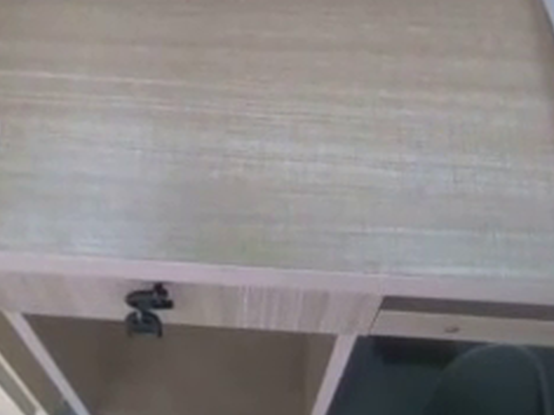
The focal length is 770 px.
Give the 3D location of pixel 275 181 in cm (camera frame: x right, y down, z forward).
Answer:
(-0.1, -1.4, 41.3)

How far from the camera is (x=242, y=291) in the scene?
455mm

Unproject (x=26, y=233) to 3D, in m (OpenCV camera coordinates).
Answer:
(-0.128, 0.013, 0.387)

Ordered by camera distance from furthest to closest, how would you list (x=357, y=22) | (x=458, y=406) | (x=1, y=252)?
(x=458, y=406) > (x=357, y=22) > (x=1, y=252)

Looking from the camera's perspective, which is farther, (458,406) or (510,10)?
(458,406)

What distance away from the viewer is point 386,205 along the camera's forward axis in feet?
1.353

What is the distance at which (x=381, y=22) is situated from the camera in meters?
0.475

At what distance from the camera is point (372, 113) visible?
44.1 cm

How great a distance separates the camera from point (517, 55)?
1.541 feet

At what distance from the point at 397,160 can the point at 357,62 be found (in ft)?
0.234

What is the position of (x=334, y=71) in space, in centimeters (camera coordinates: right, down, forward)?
(3.4, -8.1, 45.4)

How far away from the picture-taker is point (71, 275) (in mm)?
403

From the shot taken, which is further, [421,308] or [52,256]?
[421,308]

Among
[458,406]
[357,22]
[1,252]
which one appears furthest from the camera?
[458,406]

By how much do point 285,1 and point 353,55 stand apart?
2.32 inches

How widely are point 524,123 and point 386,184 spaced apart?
0.093 meters

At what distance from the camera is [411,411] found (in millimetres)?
998

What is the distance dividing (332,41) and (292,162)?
93 mm

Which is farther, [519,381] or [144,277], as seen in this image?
[519,381]

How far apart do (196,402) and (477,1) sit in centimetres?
55.7

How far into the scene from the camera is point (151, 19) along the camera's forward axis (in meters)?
0.464

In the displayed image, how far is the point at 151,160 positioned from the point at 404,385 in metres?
0.688

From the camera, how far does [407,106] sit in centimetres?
44.5
